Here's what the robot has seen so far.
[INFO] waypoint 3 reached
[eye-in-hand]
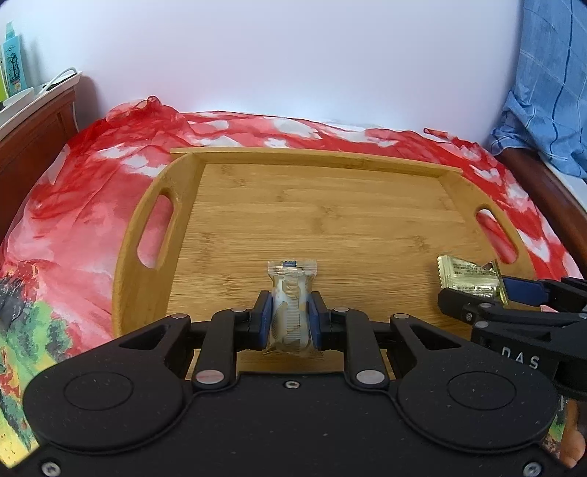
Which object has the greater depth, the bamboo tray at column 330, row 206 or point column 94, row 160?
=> point column 94, row 160
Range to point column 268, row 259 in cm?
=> 21.4 cm
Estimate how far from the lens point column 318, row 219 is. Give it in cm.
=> 24.9 cm
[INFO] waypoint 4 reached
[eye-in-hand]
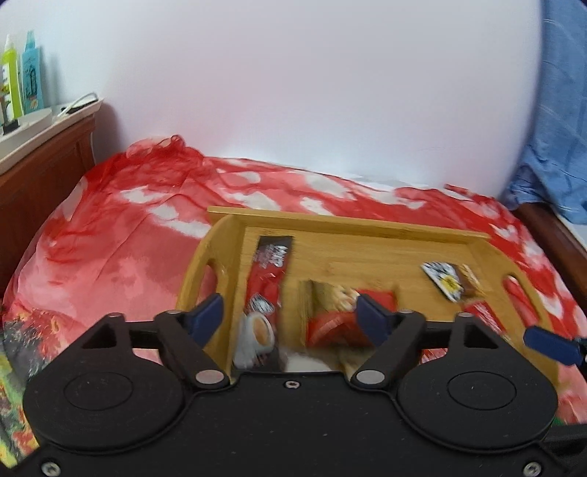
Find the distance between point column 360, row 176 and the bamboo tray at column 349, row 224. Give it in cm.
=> 26.9 cm
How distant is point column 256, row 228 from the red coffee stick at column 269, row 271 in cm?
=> 7.9 cm
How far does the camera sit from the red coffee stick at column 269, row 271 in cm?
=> 23.1 cm
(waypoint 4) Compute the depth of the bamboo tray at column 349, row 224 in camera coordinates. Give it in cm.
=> 30.3 cm
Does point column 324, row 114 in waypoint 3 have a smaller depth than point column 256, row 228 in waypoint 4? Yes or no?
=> no
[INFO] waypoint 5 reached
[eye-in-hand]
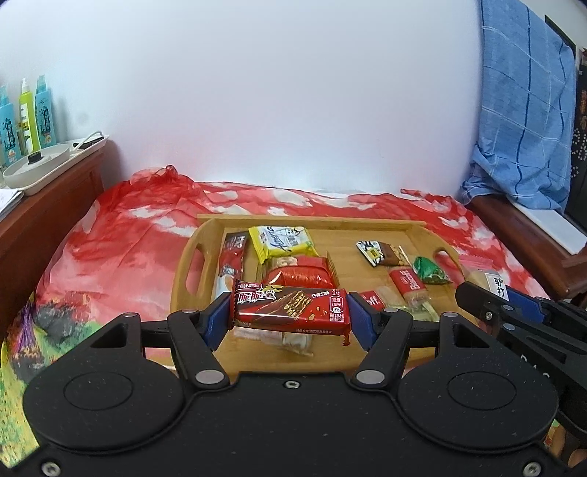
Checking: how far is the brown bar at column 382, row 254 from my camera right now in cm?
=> 35.5 cm
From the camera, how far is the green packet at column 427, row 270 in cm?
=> 32.2 cm
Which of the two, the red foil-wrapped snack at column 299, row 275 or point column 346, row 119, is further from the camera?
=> point column 346, row 119
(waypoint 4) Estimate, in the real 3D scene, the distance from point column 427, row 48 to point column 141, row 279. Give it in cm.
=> 57.2 cm
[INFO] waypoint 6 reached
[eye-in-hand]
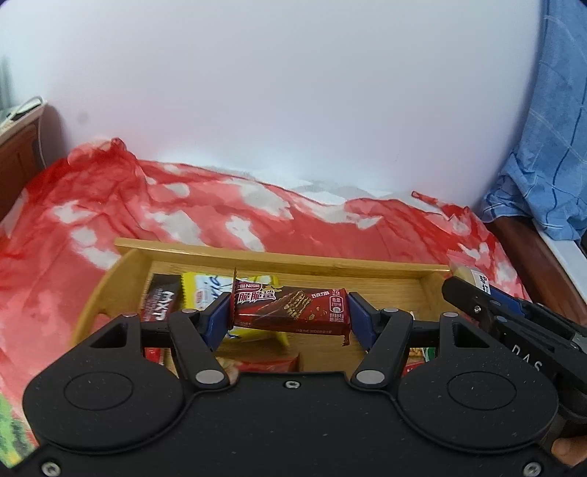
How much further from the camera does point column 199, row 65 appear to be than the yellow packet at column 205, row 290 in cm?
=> 13.2 cm
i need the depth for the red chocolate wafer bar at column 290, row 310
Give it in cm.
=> 12.8 cm
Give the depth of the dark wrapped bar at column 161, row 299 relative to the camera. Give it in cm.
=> 20.8 cm
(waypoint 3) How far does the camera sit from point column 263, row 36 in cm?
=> 40.4 cm
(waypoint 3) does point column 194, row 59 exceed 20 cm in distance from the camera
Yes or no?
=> yes
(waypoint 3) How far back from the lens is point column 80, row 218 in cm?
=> 23.8 cm
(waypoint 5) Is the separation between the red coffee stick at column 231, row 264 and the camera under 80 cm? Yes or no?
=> yes
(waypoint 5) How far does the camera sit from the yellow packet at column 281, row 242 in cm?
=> 36.1 cm
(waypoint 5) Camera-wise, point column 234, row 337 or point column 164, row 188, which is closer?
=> point column 234, row 337
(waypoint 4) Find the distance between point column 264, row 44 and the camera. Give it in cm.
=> 39.0 cm
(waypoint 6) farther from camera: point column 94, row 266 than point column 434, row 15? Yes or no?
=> no
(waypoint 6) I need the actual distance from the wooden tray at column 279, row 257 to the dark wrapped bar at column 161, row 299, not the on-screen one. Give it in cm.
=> 11.8 cm
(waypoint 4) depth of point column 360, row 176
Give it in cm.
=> 53.9 cm
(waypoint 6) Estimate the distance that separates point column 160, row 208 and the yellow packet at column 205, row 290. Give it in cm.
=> 16.2 cm
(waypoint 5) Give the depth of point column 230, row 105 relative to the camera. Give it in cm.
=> 54.9 cm
